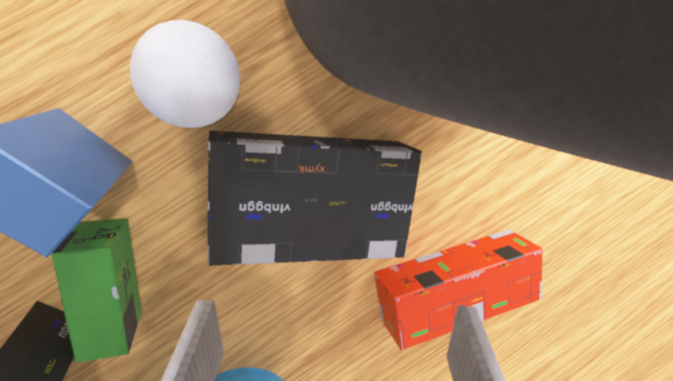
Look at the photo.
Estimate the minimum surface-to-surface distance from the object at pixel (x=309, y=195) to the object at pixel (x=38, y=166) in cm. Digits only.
3.5
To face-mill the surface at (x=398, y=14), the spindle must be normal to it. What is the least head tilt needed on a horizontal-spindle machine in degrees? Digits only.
1
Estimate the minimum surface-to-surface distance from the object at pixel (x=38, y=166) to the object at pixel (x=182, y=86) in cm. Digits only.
2.8
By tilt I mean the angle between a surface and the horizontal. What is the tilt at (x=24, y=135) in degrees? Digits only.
90
